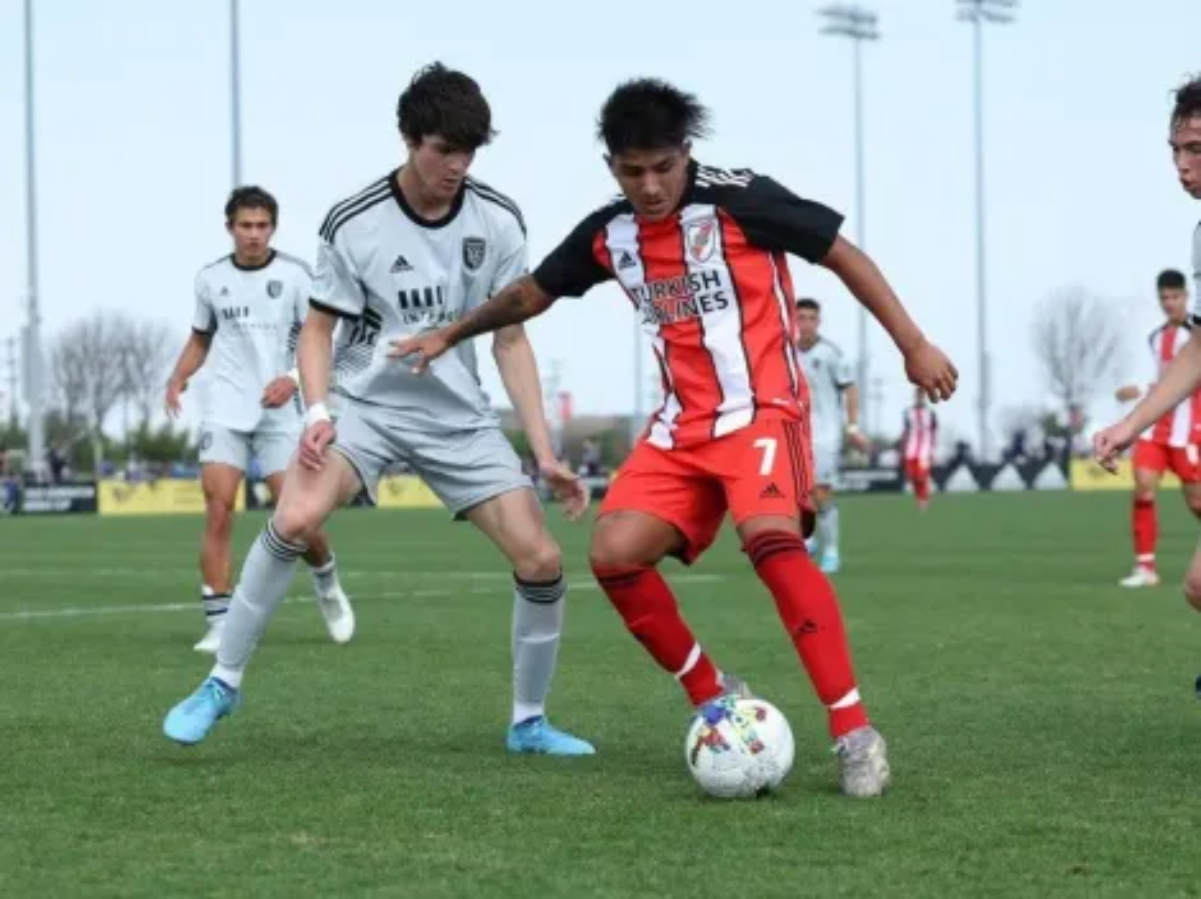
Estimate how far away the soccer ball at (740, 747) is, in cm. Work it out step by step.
Endpoints: (684, 746), (795, 746)
Actual size ≈ 32.0 cm
Size in pixels = 795 − 684 = 111 px
Focal length ≈ 2360 px
Depth = focal length × actual size / size in pixels = 2360 × 32.0 / 111 = 680.4 cm
